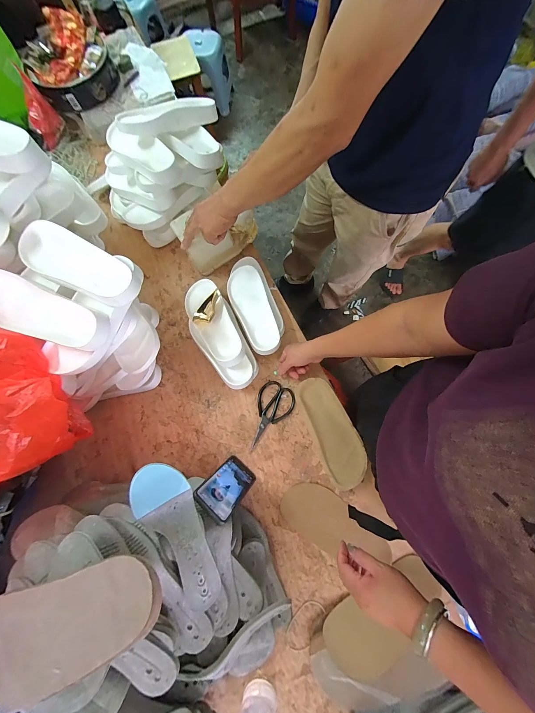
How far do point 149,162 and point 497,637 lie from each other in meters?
0.872

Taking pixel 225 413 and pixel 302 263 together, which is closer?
pixel 225 413

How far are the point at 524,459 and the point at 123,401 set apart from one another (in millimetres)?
736

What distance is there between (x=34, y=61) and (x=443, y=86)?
122.0 centimetres

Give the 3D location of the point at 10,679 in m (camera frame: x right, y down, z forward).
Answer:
(-0.294, 0.369, 0.318)

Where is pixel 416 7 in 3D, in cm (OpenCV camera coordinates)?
(15.0, -35.3, 25.8)

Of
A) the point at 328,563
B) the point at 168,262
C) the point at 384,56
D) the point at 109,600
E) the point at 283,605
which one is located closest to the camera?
the point at 384,56

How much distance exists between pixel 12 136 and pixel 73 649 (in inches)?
29.49

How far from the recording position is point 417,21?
0.882 feet

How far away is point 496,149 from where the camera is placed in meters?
0.672

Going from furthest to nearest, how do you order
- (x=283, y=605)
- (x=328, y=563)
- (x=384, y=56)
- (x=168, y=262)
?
(x=168, y=262)
(x=328, y=563)
(x=283, y=605)
(x=384, y=56)

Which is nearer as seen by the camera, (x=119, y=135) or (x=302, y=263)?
(x=119, y=135)

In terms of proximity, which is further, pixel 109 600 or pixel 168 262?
pixel 168 262

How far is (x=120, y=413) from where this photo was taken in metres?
0.675

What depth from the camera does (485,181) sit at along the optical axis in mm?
739

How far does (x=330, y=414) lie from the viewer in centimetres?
61.7

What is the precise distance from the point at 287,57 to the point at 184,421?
2.609 metres

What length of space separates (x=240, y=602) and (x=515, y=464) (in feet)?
1.666

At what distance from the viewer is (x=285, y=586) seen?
0.563 metres

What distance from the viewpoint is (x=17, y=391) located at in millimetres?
394

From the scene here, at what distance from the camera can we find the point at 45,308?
1.529 feet

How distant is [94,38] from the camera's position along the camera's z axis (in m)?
0.832

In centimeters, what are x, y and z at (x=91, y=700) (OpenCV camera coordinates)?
(-24.4, 47.6, 38.3)
